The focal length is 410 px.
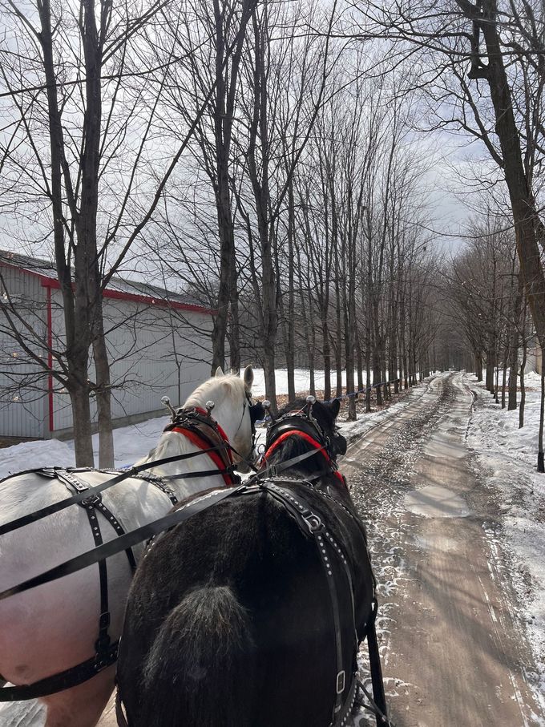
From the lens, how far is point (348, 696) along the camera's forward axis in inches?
61.5

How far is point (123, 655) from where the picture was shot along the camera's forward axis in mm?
1351

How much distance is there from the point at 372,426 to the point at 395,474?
5.27 meters

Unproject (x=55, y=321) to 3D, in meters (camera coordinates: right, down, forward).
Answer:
(-5.72, -1.12, 10.95)

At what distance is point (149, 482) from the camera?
238cm

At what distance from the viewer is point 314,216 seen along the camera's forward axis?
14719 millimetres

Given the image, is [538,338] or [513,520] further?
[538,338]

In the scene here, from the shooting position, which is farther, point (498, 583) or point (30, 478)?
point (498, 583)

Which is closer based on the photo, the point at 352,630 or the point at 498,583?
the point at 352,630

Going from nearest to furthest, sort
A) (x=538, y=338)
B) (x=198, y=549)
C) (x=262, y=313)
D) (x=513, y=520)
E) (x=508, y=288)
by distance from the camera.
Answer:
(x=198, y=549) < (x=513, y=520) < (x=538, y=338) < (x=262, y=313) < (x=508, y=288)

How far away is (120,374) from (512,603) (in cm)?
1249

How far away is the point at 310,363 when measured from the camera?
1550 centimetres

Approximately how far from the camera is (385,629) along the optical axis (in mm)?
3377

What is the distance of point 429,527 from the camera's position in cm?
545

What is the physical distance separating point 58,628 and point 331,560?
1.14 m

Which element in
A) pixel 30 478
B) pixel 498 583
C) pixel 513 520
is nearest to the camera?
pixel 30 478

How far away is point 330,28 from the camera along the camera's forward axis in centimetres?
517

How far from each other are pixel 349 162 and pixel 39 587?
16.4 m

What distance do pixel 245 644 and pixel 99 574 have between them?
89cm

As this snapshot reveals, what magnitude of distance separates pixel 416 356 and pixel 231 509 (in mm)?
41780

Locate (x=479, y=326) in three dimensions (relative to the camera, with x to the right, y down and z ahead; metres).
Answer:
(9.50, -1.69, 19.03)

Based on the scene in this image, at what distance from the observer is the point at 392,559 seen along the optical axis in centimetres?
452

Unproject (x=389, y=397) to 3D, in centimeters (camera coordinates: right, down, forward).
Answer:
(662, 190, 2341)
